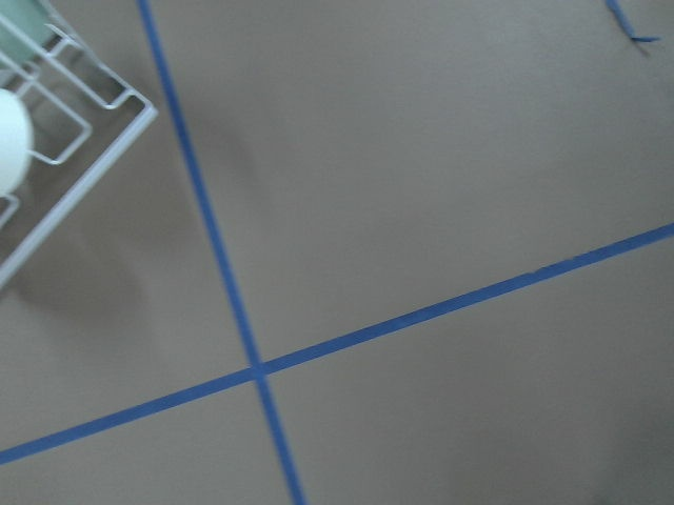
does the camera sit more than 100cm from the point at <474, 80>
No.

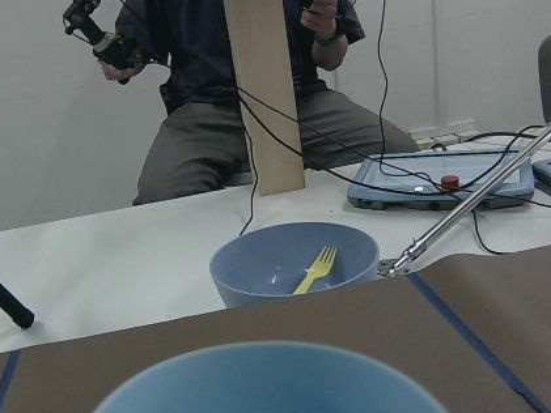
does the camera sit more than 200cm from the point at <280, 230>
No.

